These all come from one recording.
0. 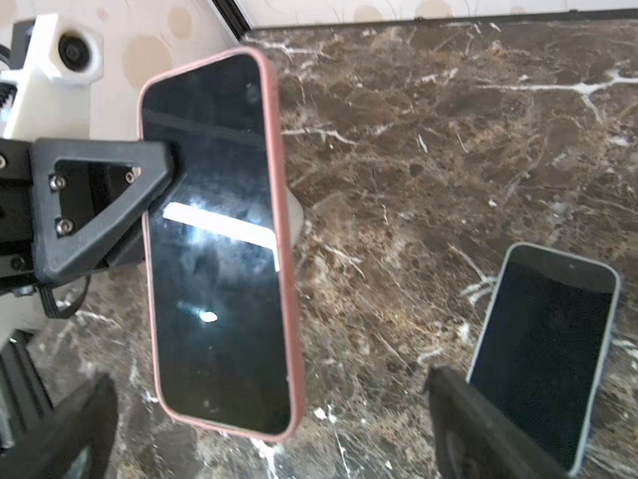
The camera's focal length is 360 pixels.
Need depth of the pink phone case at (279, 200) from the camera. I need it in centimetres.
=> 14 centimeters
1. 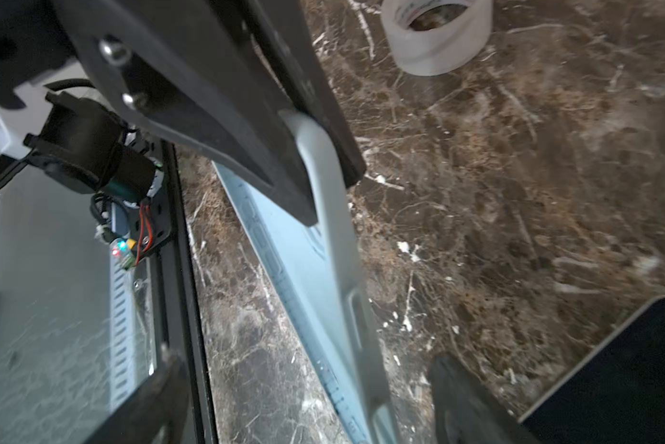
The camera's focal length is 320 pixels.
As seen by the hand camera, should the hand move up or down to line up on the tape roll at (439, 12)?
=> Up
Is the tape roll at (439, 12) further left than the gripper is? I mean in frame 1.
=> No
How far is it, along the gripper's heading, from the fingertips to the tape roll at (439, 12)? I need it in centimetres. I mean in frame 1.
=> 32 centimeters
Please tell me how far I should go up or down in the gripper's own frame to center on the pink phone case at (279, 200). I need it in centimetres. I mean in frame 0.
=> 2 centimeters up
